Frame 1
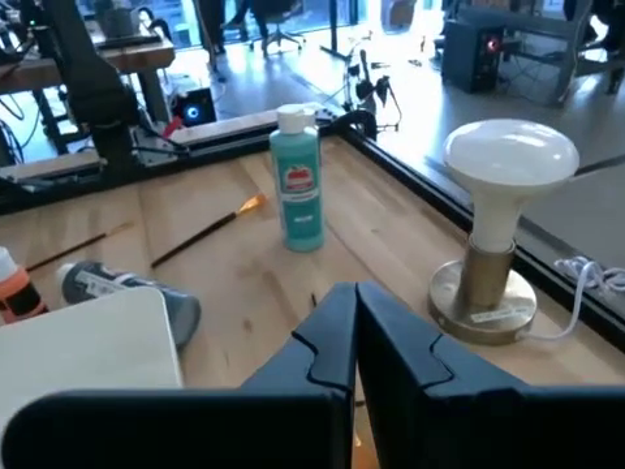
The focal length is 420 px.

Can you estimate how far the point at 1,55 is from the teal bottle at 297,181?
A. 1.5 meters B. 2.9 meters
A. 1.5 meters
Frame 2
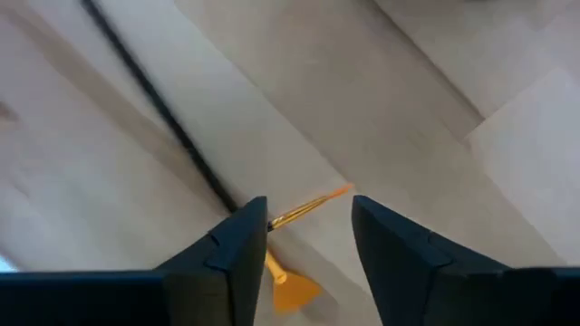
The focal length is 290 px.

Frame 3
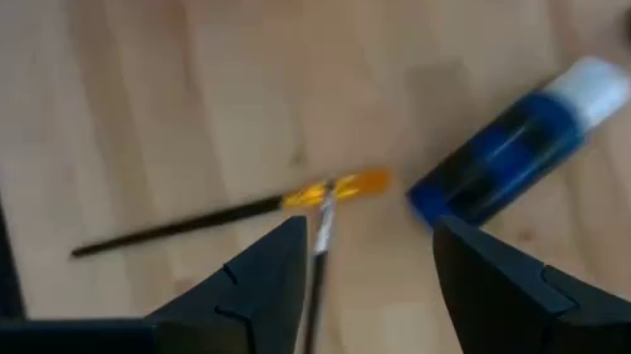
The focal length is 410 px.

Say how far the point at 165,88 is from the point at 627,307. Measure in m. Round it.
0.2 meters
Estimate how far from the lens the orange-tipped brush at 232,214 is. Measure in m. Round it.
0.2 meters
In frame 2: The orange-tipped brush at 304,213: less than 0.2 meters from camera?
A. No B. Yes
B. Yes
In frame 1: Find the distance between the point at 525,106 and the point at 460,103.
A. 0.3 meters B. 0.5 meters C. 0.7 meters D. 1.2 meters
B. 0.5 meters
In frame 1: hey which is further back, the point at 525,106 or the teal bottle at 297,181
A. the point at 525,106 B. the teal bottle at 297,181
A. the point at 525,106
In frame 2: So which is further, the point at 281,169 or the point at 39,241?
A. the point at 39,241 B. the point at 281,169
A. the point at 39,241
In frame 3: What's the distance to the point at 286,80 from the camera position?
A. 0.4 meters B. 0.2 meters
B. 0.2 meters
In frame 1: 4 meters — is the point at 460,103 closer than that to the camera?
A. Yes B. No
A. Yes
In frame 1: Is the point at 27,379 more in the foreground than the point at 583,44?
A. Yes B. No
A. Yes
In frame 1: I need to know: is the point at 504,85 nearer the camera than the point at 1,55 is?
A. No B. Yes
A. No
